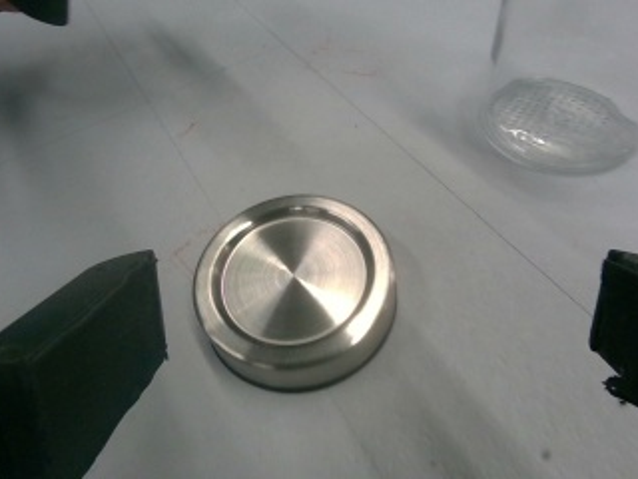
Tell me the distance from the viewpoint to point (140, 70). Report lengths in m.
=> 0.274
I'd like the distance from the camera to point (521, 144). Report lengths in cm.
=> 20.1
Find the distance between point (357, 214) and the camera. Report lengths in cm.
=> 16.5
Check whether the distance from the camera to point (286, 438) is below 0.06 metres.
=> No.
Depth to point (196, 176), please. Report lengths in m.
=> 0.214
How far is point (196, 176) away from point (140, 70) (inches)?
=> 4.3
